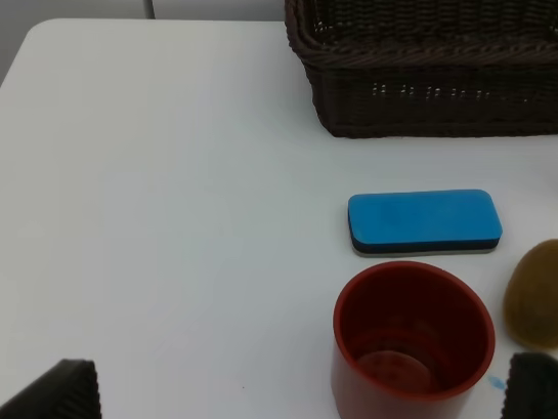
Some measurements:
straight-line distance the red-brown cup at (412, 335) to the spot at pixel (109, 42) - 454 millimeters
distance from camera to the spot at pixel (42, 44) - 663 millimeters
